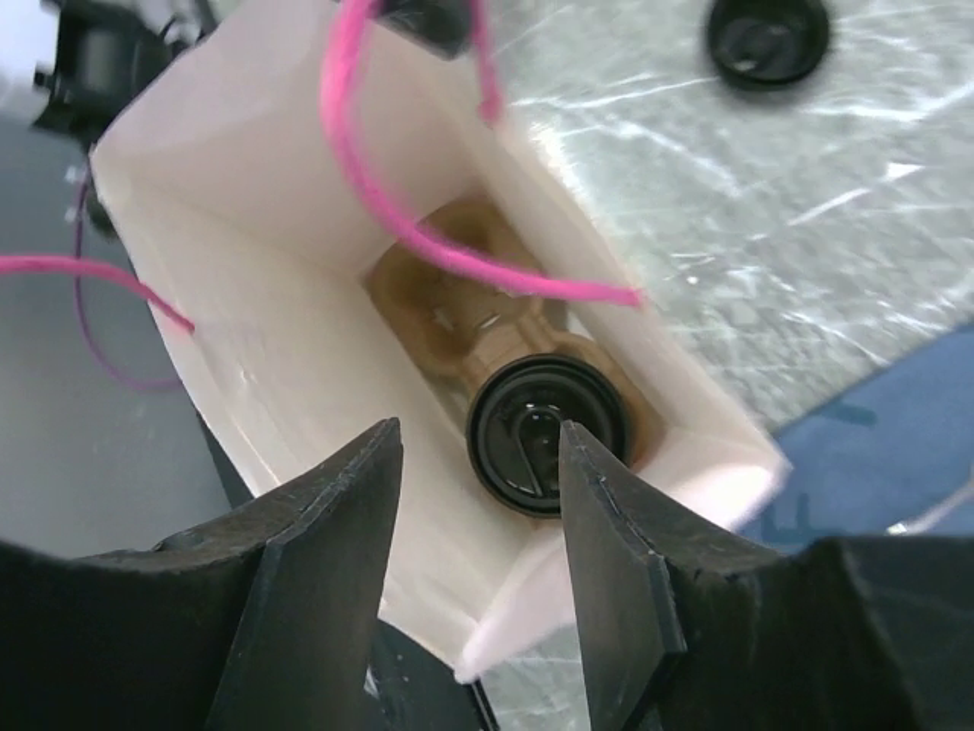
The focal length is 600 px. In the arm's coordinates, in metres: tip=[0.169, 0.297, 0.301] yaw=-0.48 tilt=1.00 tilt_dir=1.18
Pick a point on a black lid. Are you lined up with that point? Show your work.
Black lid: at (539, 392)
Going straight down, the gripper lands at: (535, 433)
Error right in the image ≈ 0.002 m
Error up in the image ≈ 0.022 m
Image right, in the arm's axes = (cos(yaw), sin(yaw)) = (cos(-0.48), sin(-0.48)) = (0.887, -0.462)
Image up, in the arm's axes = (-sin(yaw), cos(yaw)) = (0.462, 0.887)
Move = error right * image right + error up * image up = 0.002 * (0.887, -0.462) + 0.022 * (0.462, 0.887) = (0.012, 0.019) m
Goal = tip + move = (0.169, 0.297) + (0.012, 0.019) = (0.181, 0.316) m
Length of the move = sqrt(0.012^2 + 0.019^2) = 0.022 m
Lined up (within 0.02 m)? 0.022 >= 0.02, so no
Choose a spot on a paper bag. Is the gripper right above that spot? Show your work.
Paper bag: at (235, 212)
Going straight down, the gripper lands at: (535, 433)
Error right in the image ≈ -0.126 m
Error up in the image ≈ 0.098 m
Image right, in the arm's axes = (cos(yaw), sin(yaw)) = (cos(-0.48), sin(-0.48)) = (0.887, -0.462)
Image up, in the arm's axes = (-sin(yaw), cos(yaw)) = (0.462, 0.887)
Move = error right * image right + error up * image up = -0.126 * (0.887, -0.462) + 0.098 * (0.462, 0.887) = (-0.066, 0.145) m
Goal = tip + move = (0.169, 0.297) + (-0.066, 0.145) = (0.103, 0.442) m
Length of the move = sqrt((-0.066)^2 + 0.145^2) = 0.159 m
Lined up (within 0.02 m)? 0.159 >= 0.02, so no
